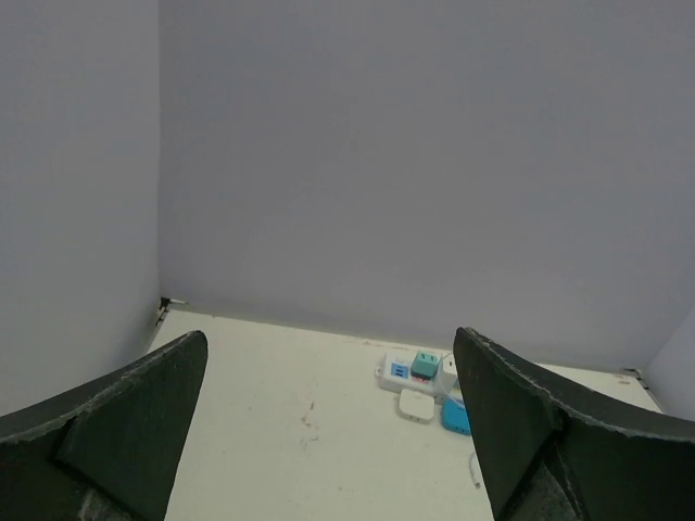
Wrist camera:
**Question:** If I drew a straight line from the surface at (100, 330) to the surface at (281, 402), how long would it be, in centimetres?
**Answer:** 31.2

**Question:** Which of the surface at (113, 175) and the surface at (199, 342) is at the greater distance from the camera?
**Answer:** surface at (113, 175)

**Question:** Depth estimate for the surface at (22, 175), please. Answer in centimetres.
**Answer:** 40.7

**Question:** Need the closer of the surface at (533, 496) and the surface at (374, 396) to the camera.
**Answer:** surface at (533, 496)

